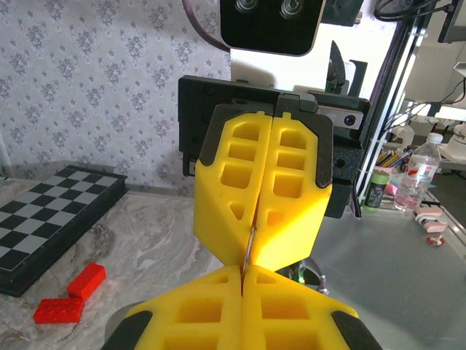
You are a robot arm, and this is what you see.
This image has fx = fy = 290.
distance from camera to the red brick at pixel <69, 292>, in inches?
~18.5 in.
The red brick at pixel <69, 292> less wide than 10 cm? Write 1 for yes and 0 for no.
1
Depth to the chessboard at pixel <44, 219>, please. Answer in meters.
~0.587 m.
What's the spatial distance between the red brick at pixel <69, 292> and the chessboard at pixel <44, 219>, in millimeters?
~199 mm.
